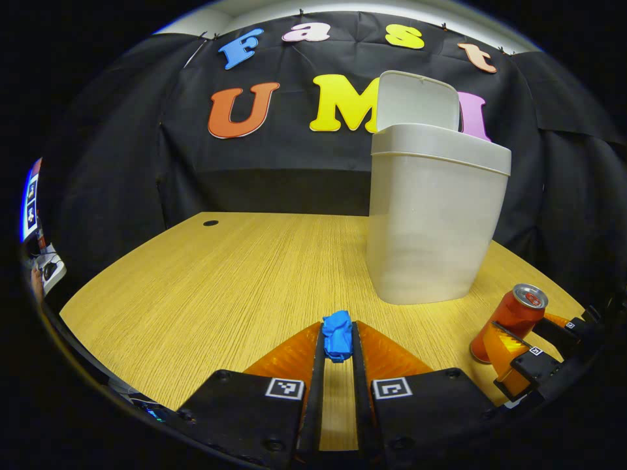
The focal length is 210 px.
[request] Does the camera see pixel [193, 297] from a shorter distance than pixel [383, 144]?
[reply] No
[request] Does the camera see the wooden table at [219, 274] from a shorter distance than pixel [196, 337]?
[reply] No
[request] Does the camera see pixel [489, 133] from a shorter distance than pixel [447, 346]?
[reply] No
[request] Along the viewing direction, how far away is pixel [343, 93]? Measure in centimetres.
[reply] 56.7 cm
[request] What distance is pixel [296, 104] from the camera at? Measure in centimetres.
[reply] 60.2 cm
